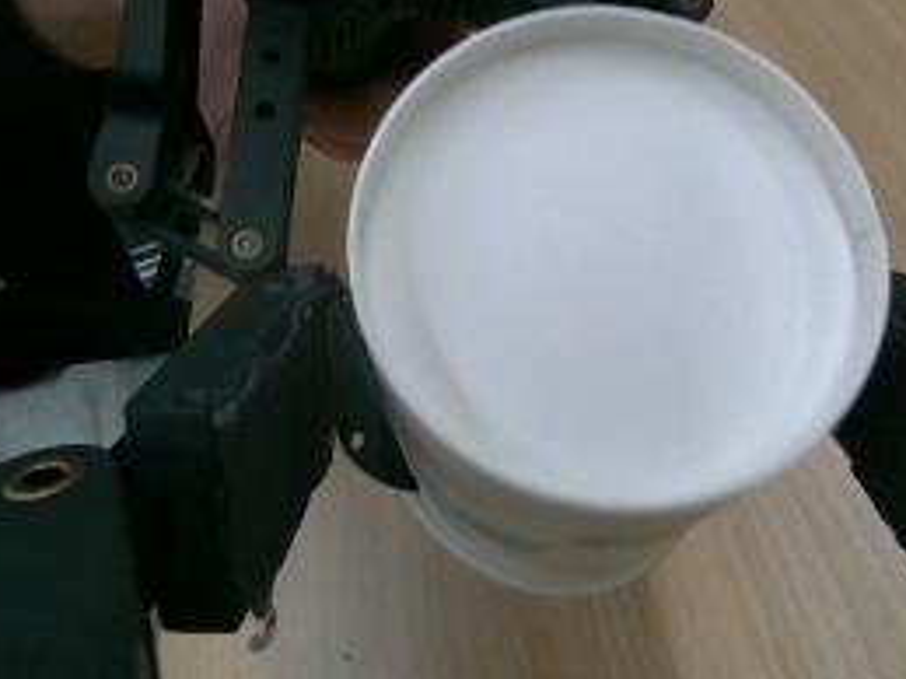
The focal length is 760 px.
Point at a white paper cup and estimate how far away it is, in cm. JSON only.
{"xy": [617, 250], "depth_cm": 8.1}
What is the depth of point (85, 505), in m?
0.062
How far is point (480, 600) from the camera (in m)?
0.216
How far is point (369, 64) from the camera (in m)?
0.179
